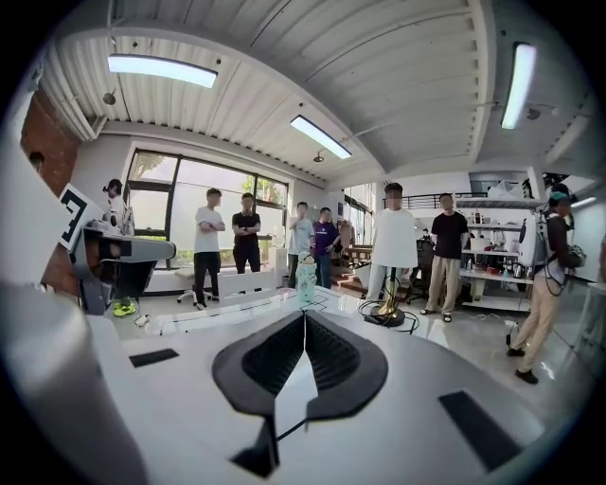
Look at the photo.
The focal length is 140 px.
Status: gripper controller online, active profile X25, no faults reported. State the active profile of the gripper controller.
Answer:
The active profile is X25.
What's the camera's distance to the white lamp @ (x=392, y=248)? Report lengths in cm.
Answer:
About 42 centimetres.
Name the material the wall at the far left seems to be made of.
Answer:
Reddish-brown brick
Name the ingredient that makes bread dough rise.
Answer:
Yeast
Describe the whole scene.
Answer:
A wide fisheye view shows a bright workshop-like room with several people standing around, some with their arms crossed. A pair of dark gripper jaws is in the foreground, with a table lamp and a small pale green object beyond them. Large windows, cluttered shelves and a ribbed white ceiling with long lights are in the background.
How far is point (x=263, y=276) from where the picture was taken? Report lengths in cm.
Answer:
I'd say 87 centimetres.
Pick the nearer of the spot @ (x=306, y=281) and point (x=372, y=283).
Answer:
the spot @ (x=306, y=281)
